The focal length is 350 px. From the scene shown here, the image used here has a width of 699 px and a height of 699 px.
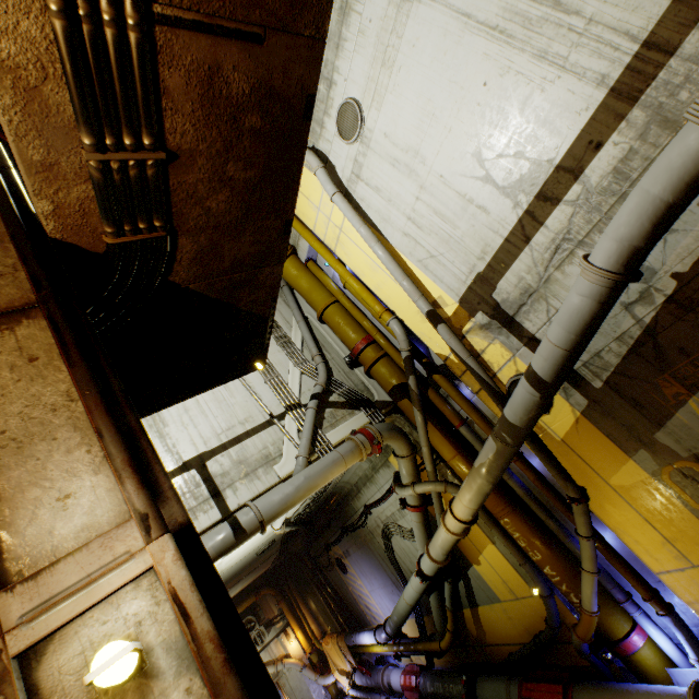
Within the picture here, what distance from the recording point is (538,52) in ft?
15.3

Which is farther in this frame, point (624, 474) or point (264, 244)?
point (624, 474)

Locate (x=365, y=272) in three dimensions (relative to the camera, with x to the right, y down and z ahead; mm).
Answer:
(388, -1886, 8562)

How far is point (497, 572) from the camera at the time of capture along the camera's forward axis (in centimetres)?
871

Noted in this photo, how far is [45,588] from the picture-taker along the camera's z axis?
1.20m

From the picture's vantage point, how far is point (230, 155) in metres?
2.71

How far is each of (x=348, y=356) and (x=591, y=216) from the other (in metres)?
6.05

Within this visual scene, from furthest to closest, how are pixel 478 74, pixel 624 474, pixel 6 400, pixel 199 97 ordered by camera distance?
pixel 624 474
pixel 478 74
pixel 199 97
pixel 6 400

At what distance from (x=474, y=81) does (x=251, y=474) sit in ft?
26.3

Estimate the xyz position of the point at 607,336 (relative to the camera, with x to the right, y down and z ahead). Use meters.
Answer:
(3.83, -0.19, 5.18)

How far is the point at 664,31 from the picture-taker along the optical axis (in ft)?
12.5

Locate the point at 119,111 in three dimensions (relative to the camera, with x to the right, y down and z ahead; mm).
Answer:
(-1361, -1406, 2068)

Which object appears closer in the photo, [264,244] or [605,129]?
[264,244]

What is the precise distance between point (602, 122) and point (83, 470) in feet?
20.5

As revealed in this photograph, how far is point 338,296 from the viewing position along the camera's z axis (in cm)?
977

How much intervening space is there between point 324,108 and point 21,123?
23.8 feet

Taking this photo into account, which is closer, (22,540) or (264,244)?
(22,540)

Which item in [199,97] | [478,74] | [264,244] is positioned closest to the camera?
[199,97]

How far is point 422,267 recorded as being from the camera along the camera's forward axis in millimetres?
7246

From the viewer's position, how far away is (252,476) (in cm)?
725

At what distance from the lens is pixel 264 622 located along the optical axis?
19.9 meters

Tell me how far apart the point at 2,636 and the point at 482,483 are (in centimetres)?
657

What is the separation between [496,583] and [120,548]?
33.7ft
